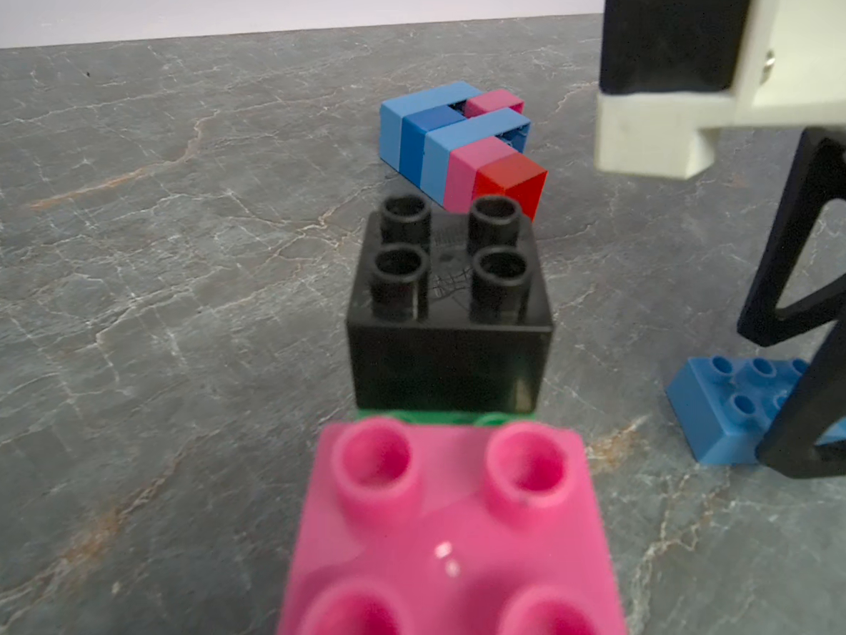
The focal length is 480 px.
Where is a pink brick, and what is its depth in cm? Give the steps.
Pixel: (490, 149)
Endpoints: (443, 200), (496, 137)
Size in the image = √((496 - 443)² + (200 - 137)²) = 82 px
Actual size ≈ 4.0 cm
Depth = focal length · actual size / size in the image = 480 · 4.0 / 82 = 23.4 cm
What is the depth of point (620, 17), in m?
0.104
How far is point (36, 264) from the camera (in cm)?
20.3
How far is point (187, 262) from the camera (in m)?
0.215
